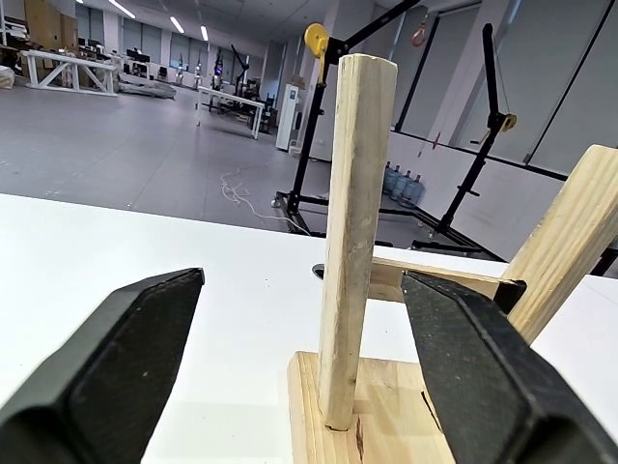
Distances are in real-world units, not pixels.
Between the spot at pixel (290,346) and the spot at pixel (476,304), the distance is 24 cm.
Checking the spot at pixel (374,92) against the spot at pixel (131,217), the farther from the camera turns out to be the spot at pixel (131,217).
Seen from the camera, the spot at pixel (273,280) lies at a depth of 38 cm.
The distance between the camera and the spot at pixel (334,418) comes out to 18 cm.
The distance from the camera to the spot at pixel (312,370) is 24 cm.
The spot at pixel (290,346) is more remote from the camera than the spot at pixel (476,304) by 22 cm.
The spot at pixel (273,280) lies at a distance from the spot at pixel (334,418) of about 22 cm.
